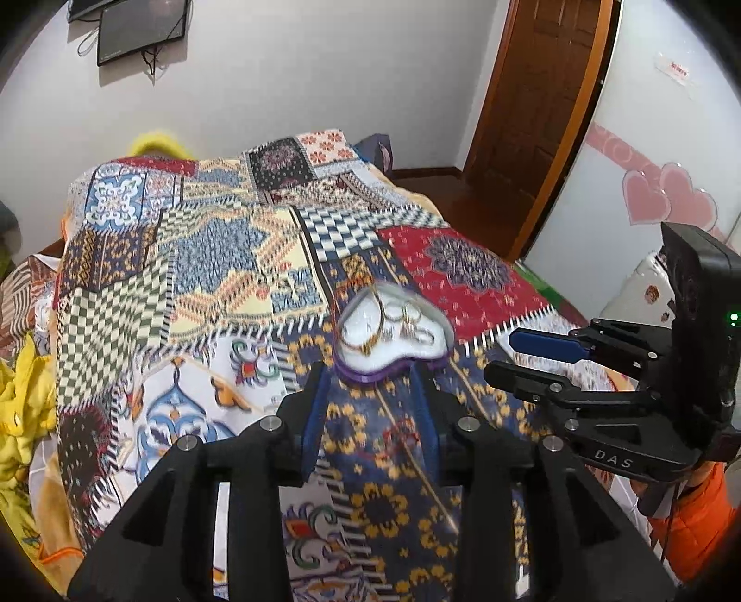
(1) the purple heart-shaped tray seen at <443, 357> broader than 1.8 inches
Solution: Yes.
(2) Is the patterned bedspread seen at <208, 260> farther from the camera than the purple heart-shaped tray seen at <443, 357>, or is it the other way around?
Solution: The patterned bedspread.
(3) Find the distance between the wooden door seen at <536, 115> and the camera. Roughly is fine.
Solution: 129 centimetres.
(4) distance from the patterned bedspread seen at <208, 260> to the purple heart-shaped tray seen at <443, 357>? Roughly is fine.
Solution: 27 centimetres.
